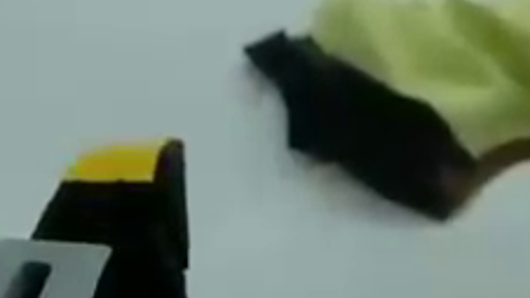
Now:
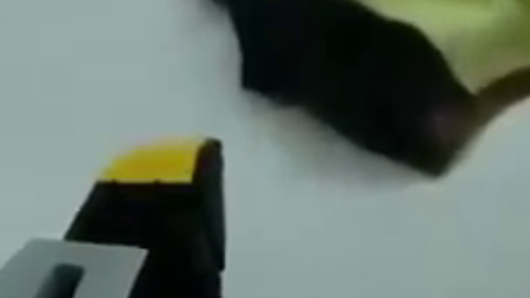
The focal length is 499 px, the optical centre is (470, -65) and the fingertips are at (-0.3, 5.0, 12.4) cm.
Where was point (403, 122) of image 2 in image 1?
[416, 179]
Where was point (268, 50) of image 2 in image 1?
[311, 119]
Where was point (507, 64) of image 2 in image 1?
[506, 134]
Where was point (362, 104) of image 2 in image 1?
[383, 163]
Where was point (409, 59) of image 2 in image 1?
[423, 129]
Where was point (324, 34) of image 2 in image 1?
[356, 107]
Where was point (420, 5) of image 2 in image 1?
[433, 86]
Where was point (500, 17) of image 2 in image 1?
[501, 96]
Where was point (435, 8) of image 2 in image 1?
[445, 88]
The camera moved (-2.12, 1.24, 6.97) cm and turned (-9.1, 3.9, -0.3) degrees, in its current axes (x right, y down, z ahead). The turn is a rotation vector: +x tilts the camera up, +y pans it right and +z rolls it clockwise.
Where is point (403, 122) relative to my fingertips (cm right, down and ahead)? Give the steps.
In image 1: (416, 179)
Lens distortion: too large to triangulate
Estimated depth ≈ 24.8 cm
Right of the camera ≈ -3.5 cm
Down from the camera ≈ 9.8 cm
From the fingertips = (right, down, depth) − fingertips = (-3.5, 9.8, 24.8) − (-0.3, 5.0, 12.4) = (-3.2, 4.8, 12.4) cm
Would the fingertips close on that exact spot? no
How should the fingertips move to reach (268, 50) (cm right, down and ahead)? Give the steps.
In image 1: (311, 119)
Lens distortion: too large to triangulate
Estimated depth ≈ 24.3 cm
Right of the camera ≈ -10.6 cm
Down from the camera ≈ 6.1 cm
From the fingertips = (right, down, depth) − fingertips = (-10.6, 6.1, 24.3) − (-0.3, 5.0, 12.4) = (-10.3, 1.1, 11.9) cm
Would the fingertips close on that exact spot? no
